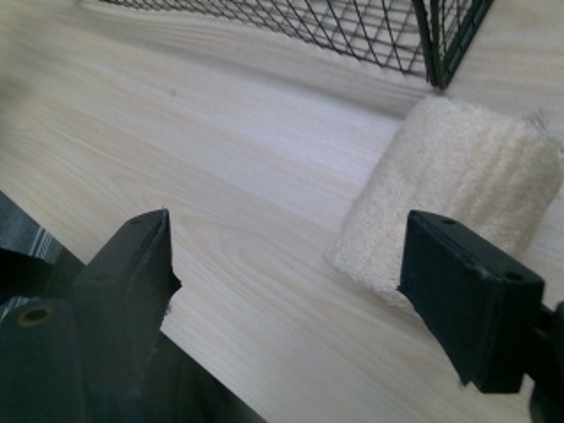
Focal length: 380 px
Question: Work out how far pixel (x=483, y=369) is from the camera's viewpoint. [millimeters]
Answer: ~72 mm

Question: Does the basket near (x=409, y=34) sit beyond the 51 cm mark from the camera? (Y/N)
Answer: N

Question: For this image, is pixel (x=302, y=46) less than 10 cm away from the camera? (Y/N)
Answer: N

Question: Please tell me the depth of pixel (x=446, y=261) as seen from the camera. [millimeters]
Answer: ~82 mm

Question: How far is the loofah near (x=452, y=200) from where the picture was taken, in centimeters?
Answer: ~13.6 cm

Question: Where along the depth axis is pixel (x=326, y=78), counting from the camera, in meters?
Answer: ~0.229 m

